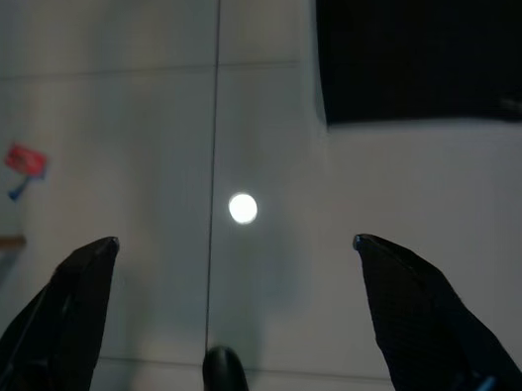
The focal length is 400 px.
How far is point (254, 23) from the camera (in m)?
0.810
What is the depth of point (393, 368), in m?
0.094
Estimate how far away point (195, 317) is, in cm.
70.1
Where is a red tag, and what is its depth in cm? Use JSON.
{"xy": [28, 161], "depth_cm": 82.1}
